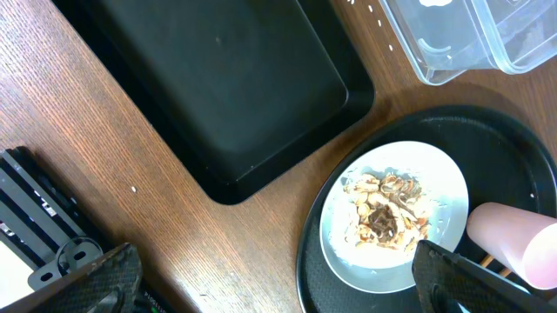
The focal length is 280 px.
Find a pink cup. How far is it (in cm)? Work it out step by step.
Location: (513, 233)
Edge pixels: (508, 268), (523, 211)
Size in the image = √((523 - 508)² + (268 - 211)²) = 59 px
True size ≈ 6.6 cm
Depth = focal length × true size / size in the image = 280 × 6.6 / 59 = 31.3 cm
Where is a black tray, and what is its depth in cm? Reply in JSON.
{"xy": [499, 155], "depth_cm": 35.5}
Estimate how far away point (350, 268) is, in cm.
34.3
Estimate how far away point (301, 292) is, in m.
0.328
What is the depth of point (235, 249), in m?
0.321
